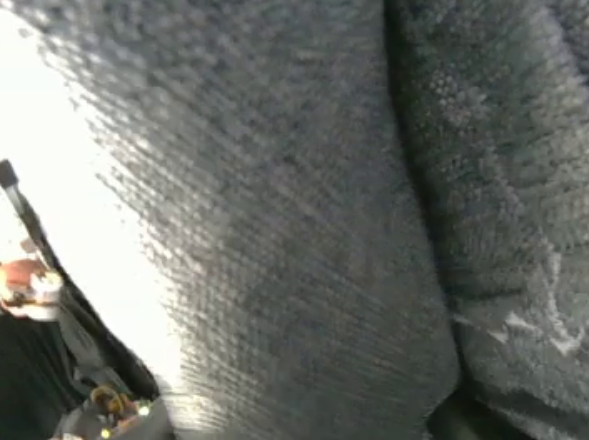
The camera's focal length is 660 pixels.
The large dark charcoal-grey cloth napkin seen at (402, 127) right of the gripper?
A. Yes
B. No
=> A
